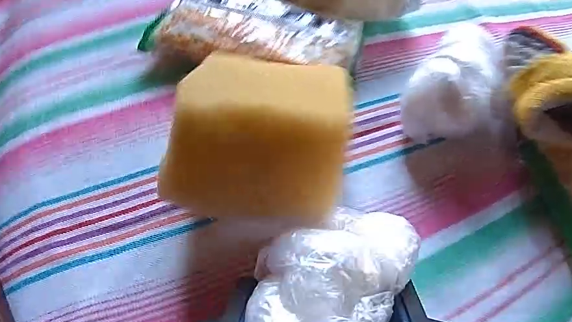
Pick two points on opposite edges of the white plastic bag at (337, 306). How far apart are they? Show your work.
True span ≈ 3.7 cm
Opposite edges: (256, 288), (389, 318)
Apparent span = √((389 − 256)² + (318 − 288)²) = 136 px
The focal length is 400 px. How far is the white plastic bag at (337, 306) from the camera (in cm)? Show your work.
Depth = focal length × true span / apparent span = 400 × 3.7 / 136 = 10.9 cm
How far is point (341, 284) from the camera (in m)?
0.103
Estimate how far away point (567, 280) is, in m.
0.146
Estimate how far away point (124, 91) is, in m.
0.170
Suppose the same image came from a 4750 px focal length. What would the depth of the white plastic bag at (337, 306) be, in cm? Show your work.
Depth = focal length × true span / apparent span = 4750 × 3.7 / 136 = 129.2 cm
